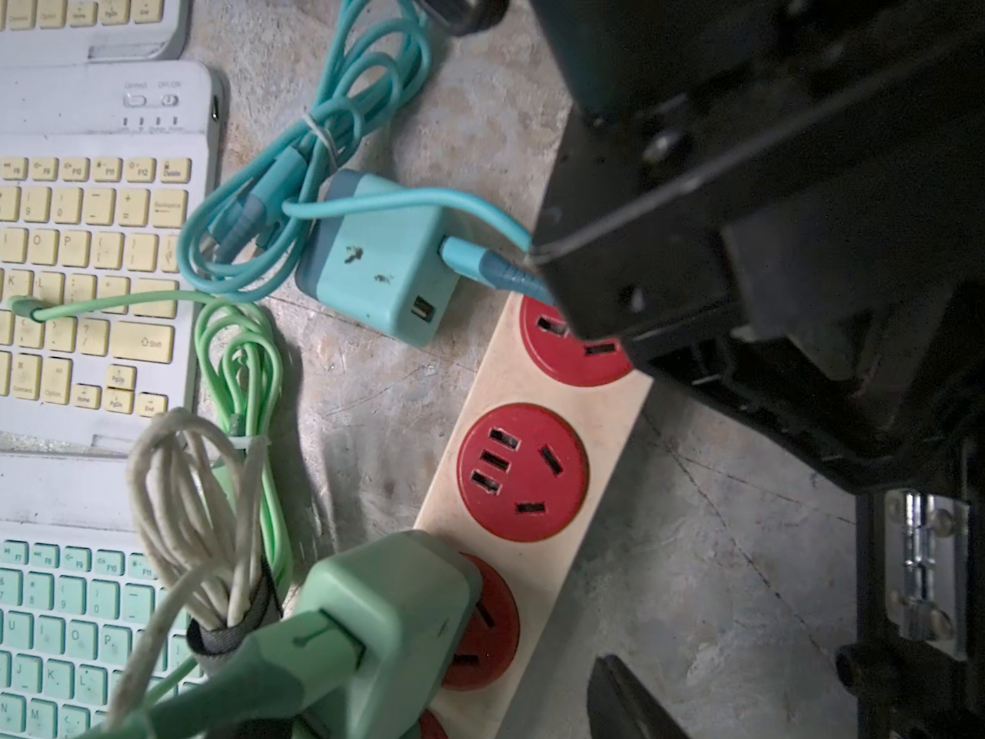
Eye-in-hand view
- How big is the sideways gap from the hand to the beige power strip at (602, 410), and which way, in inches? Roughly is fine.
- 2in to the right
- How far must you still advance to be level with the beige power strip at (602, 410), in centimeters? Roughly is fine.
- 6cm
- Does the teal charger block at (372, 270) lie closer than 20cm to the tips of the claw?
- yes
